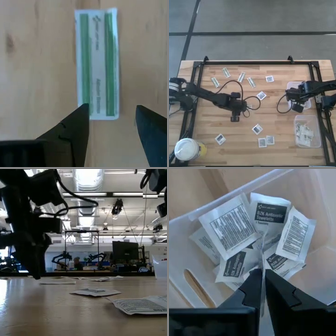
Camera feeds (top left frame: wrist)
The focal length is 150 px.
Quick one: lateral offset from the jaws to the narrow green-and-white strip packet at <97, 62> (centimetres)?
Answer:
left: 1.3
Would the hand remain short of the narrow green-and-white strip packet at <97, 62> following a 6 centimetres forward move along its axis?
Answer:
no
